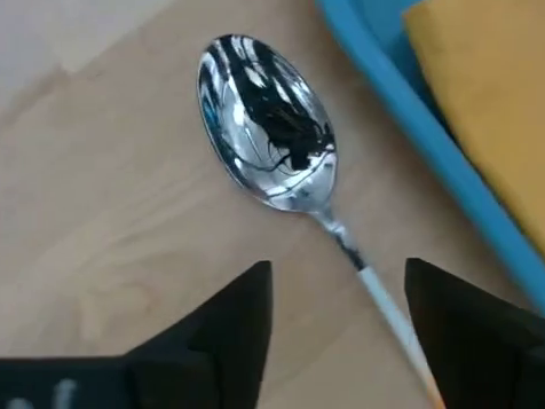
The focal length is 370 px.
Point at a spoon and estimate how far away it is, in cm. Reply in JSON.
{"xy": [268, 142], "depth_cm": 13.9}
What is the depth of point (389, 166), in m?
0.156
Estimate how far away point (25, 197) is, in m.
0.141
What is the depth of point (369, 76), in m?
0.132
